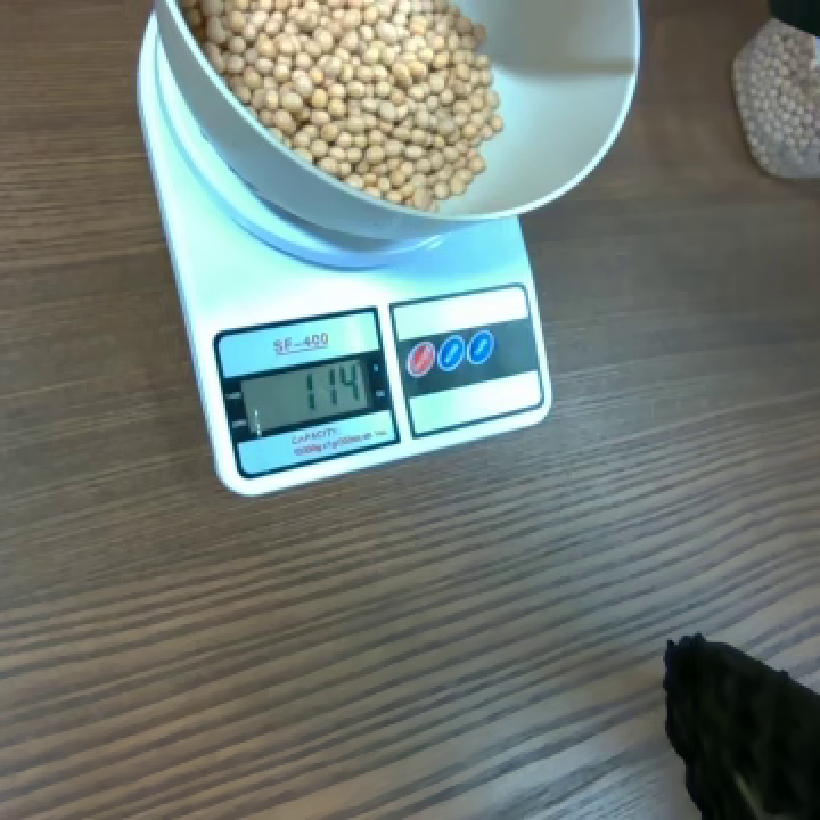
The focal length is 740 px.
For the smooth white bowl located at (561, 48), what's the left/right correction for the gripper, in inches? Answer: 3.2 in to the right
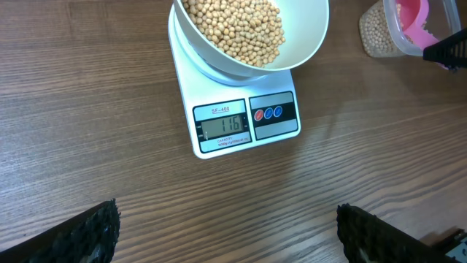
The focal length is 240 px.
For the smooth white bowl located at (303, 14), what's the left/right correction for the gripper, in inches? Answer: 3.2 in to the right
